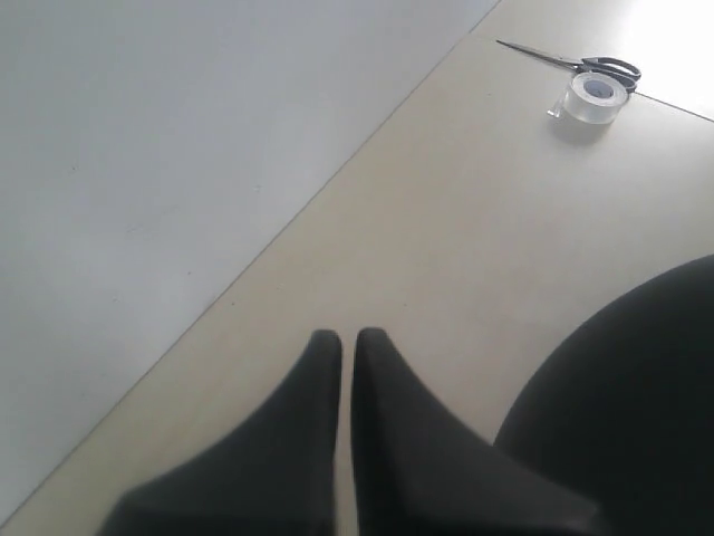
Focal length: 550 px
Could you estimate how much farther the surface at column 569, row 36 is from the camera than the surface at column 468, row 313? 298 mm
If you stretched a string from the surface at column 356, row 322 straight to the surface at column 468, row 313, how long would it be? 107 mm
Does the surface at column 605, row 31 appear deeper in the image than the surface at column 443, row 377? yes
What's the depth to the surface at column 356, row 322? 519 mm
How far is the surface at column 144, row 309 from where the picture was taken? 428 mm
Tell me how far into the scene the surface at column 491, row 217 sits, measured from the camera. 598 mm
Please estimate how far the surface at column 569, row 36 lies from the surface at column 443, row 377. 593 mm
